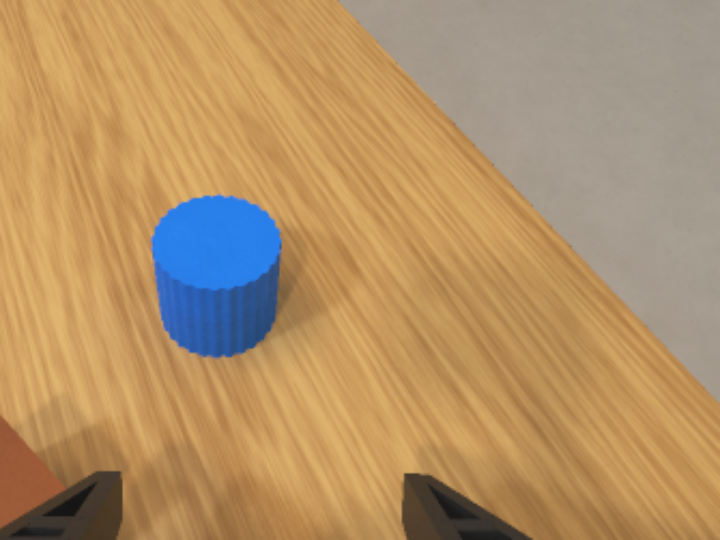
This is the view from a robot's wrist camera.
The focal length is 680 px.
In the wrist camera image, what side-to-side and up-down translation aligns the tool tip with pixel (628, 336) (inches)? A rough figure will do. Leave out the unit. Count right and up as positive. +4, +0
What left/right and up/down correction puts pixel (112, 91) dead ahead of the jaws (inches)? A rough figure will do. Leave out the unit. Count right and up as positive. -2, +3
how far from the cap at pixel (218, 274) are the gripper tips right now
(in inches) A rough figure will do. Leave out the unit. 2
From the fingertips, how far forward (along the gripper axis) is pixel (112, 91) (inches)? A rough figure will do. Leave out the unit. 6
Question for the scene: gripper goes 5 inches ahead in its facing direction — is pixel (628, 336) still beyond it? No
